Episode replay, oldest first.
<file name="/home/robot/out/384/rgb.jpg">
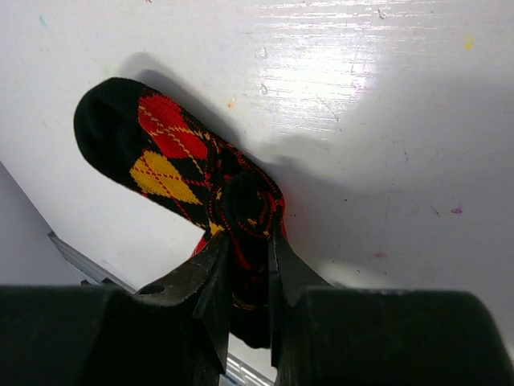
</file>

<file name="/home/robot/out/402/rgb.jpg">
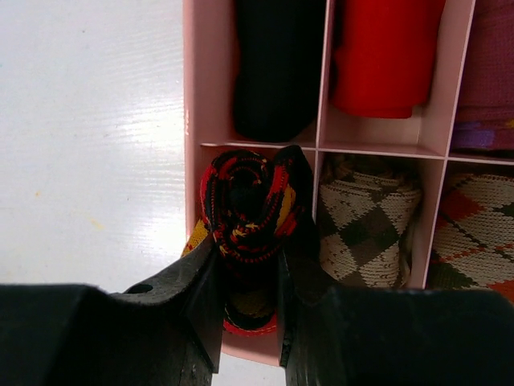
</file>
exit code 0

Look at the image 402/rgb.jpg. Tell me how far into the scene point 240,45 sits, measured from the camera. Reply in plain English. It's roughly 181 mm from the lens.
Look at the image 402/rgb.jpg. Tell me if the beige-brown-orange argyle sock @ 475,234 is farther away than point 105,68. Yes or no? No.
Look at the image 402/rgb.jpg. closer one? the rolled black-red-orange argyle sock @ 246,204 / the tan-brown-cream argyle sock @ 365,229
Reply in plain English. the rolled black-red-orange argyle sock
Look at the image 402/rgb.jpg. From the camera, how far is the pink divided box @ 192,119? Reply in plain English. It's about 155 mm away.
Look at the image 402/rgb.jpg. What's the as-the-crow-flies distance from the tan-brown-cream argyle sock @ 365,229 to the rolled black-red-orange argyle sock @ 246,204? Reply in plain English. Best guess: 78 mm.
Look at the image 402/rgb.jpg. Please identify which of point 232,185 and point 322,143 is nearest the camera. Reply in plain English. Point 232,185 is nearer the lens.
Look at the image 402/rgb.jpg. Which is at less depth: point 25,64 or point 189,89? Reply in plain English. Point 189,89 is closest.
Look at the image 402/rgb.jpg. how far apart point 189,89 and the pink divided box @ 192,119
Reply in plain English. Best guess: 14 mm.
